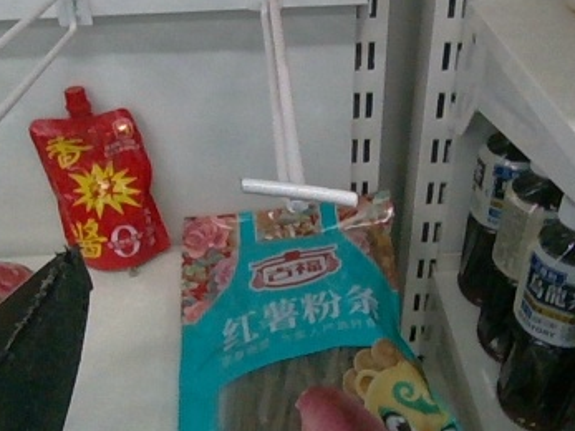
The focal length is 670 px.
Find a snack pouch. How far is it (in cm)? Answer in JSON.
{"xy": [310, 410], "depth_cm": 43.6}
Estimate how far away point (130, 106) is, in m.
0.576
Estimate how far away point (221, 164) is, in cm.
61.8
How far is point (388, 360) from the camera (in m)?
0.474
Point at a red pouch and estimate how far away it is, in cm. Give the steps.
Pixel: (93, 154)
Opposite edges: (55, 193), (149, 160)
Size in pixels = sqrt((149 - 55)^2 + (193 - 160)^2) = 100 px
Actual size: about 8.8 cm
Distance = focal length * actual size / size in pixels = 670 * 8.8 / 100 = 59.0 cm
